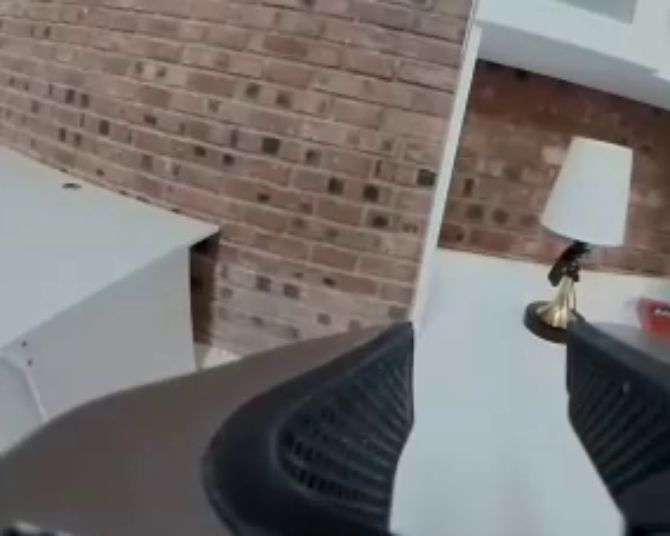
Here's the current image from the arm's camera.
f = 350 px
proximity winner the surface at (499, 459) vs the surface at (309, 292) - The surface at (499, 459)
